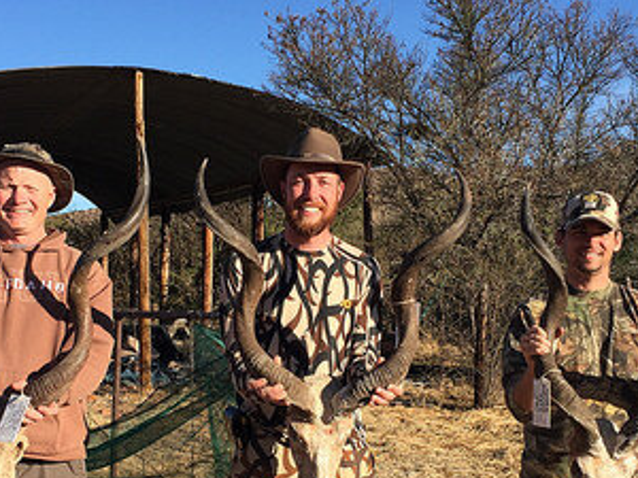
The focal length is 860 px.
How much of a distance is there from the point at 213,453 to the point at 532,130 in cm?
1010

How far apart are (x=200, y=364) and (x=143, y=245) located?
172 inches

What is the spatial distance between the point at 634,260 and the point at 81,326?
48.2ft

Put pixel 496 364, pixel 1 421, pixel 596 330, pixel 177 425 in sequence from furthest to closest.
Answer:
pixel 496 364
pixel 177 425
pixel 596 330
pixel 1 421

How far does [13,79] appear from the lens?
1102cm

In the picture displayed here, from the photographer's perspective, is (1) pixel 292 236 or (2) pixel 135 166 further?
(2) pixel 135 166

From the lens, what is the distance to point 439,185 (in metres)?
14.6

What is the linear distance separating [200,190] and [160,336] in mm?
13464

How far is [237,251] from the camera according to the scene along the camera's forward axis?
3.27 metres

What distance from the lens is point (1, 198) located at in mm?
3517

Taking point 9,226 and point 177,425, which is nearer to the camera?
point 9,226

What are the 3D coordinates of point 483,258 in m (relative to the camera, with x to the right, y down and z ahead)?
(2.66, 0.33, 14.17)

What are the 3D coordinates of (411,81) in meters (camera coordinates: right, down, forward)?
(1.56, -2.65, 15.13)

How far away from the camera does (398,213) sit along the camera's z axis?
15998 millimetres

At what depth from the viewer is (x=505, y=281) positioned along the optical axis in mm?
14392

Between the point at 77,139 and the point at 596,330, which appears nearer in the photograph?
the point at 596,330

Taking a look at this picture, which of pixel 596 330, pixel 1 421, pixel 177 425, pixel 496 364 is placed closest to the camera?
pixel 1 421

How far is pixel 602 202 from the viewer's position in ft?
12.1

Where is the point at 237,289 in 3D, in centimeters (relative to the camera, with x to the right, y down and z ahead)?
(-33, 20, 342)

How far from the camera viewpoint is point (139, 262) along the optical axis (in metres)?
11.8

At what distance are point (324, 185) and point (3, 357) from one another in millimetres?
1471

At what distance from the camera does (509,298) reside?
1457 cm

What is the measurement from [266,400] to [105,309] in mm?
786
